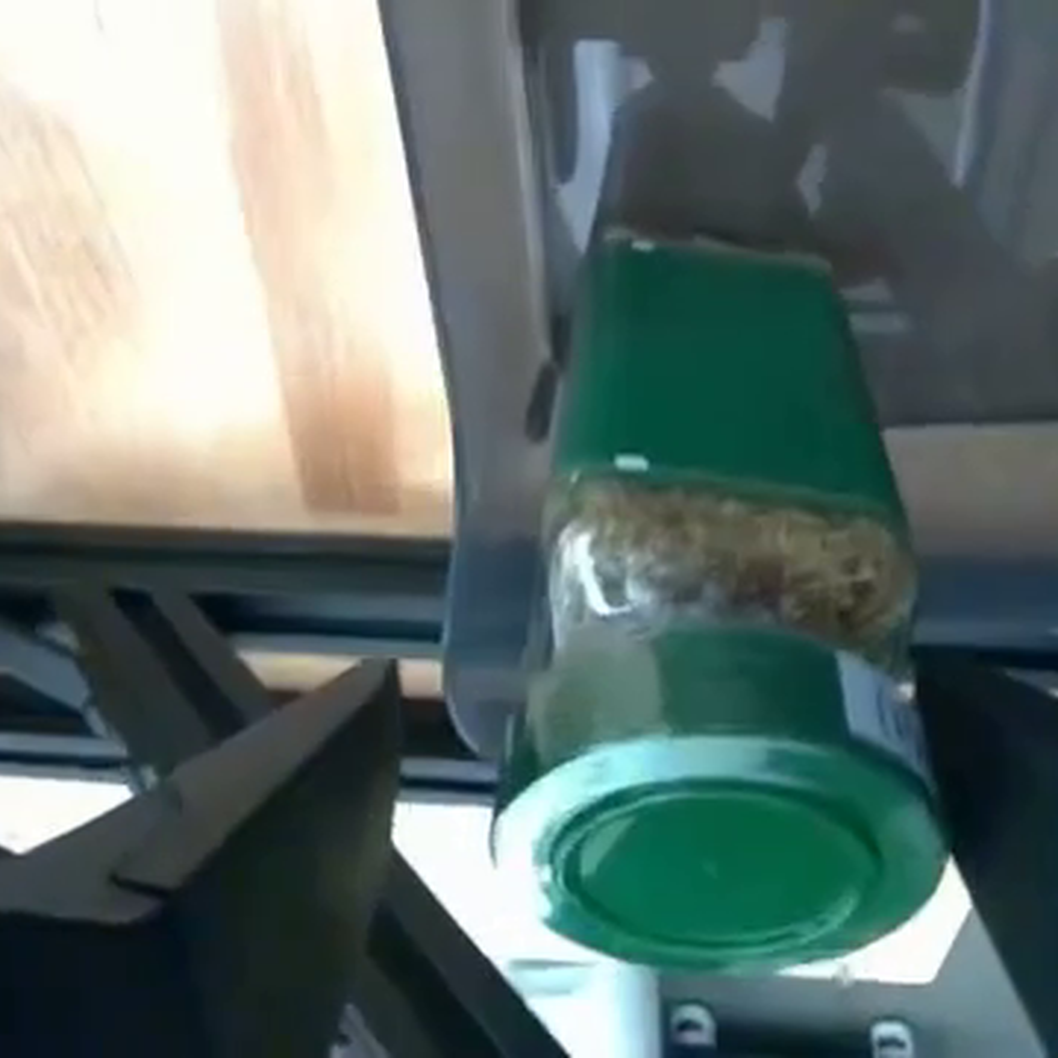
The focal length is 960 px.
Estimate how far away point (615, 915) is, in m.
0.101
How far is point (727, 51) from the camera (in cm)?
14.6
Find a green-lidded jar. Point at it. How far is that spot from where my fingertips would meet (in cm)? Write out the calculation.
Where the fingertips would meet: at (645, 706), depth ≈ 11.0 cm
Green-lidded jar: at (715, 833), depth ≈ 9.4 cm
Forward = object depth - fingertip depth = 9.4 - 11.0 = -1.6 cm
Right of the fingertips ≈ 0.5 cm
Down from the fingertips ≈ 1.0 cm
Total distance = sqrt(forward^2 + right^2 + down^2) = sqrt((-1.6)^2 + 0.5^2 + 1.0^2) = 2.0 cm
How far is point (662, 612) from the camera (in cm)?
9.8
